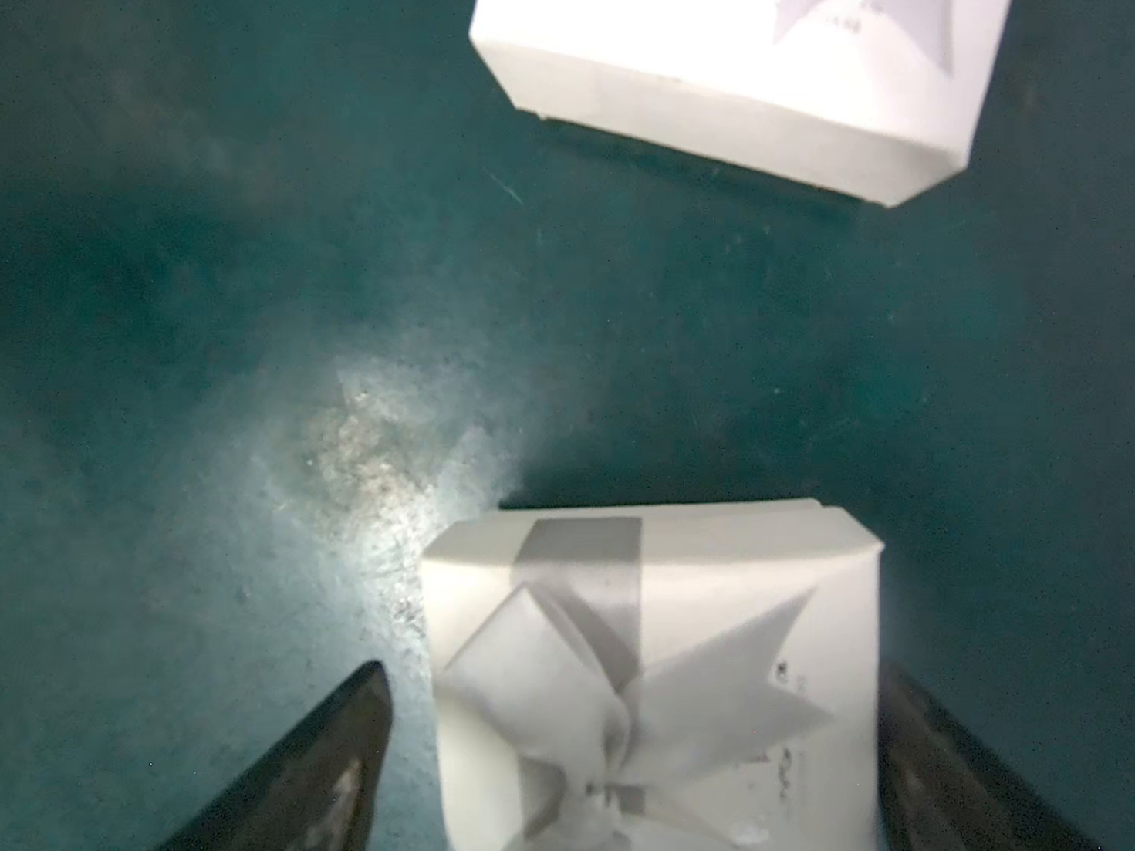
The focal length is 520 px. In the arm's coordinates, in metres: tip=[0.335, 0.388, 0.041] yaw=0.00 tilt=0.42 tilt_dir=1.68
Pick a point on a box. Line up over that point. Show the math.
Box: pixel (676, 586)
Spot straight below the gripper: (618, 694)
Offset right in the image ≈ 0.009 m
Offset up in the image ≈ 0.026 m
Image right, in the arm's axes = (cos(yaw), sin(yaw)) = (cos(0.00), sin(0.00)) = (1.000, 0.000)
Image up, in the arm's axes = (-sin(yaw), cos(yaw)) = (0.000, 1.000)
Move = offset right · image right + offset up · image up = 0.009 · (1.000, 0.000) + 0.026 · (0.000, 1.000) = (0.009, 0.026) m
Target = tip + move = (0.335, 0.388) + (0.009, 0.026) = (0.344, 0.414) m
Length of the move = √(0.009² + 0.026²) = 0.028 m
Already lined up (within 0.02 m)? 0.028 ≥ 0.02, so no
